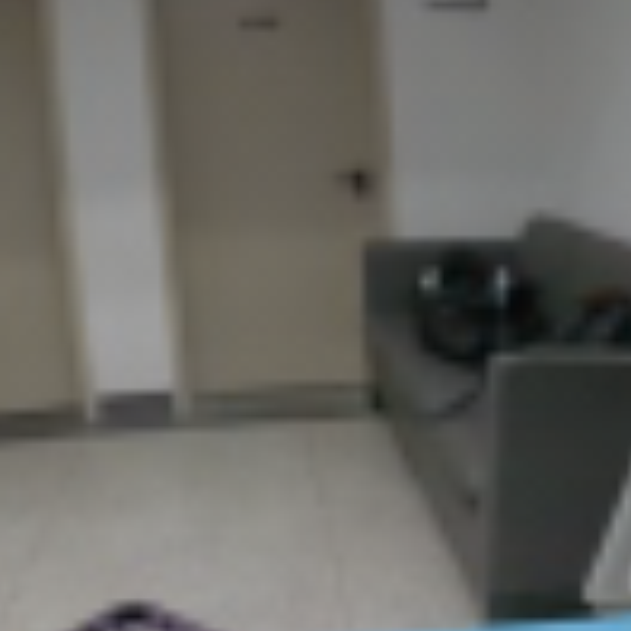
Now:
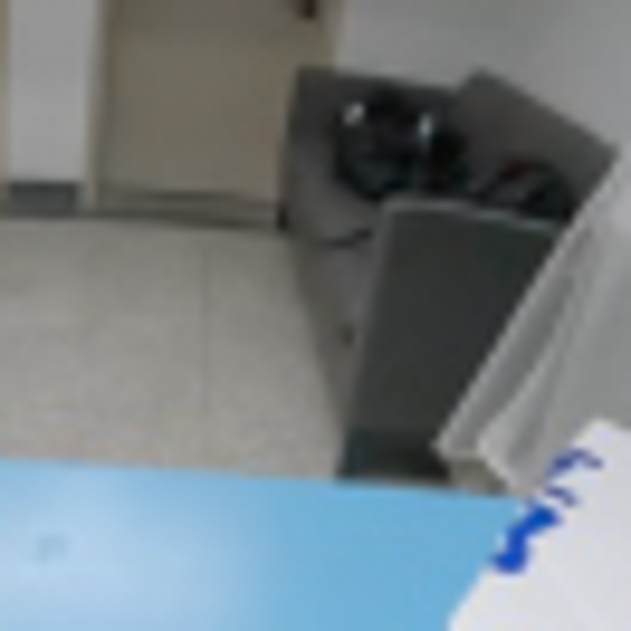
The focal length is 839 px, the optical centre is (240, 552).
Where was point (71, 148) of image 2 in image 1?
[158, 357]
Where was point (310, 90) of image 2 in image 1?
[379, 265]
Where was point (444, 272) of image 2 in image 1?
[558, 419]
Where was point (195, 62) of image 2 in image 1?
[263, 255]
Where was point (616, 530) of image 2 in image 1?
out of view
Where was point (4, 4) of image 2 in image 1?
[69, 219]
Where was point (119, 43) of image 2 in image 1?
[187, 246]
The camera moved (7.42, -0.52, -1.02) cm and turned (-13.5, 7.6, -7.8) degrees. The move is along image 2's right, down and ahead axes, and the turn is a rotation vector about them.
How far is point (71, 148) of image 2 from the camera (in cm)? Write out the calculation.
Same point in image 1: (158, 357)
Lens distortion: too large to triangulate
Depth ≈ 300.6 cm
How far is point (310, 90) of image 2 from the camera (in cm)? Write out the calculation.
Same point in image 1: (379, 265)
Lens distortion: too large to triangulate
Depth ≈ 276.3 cm
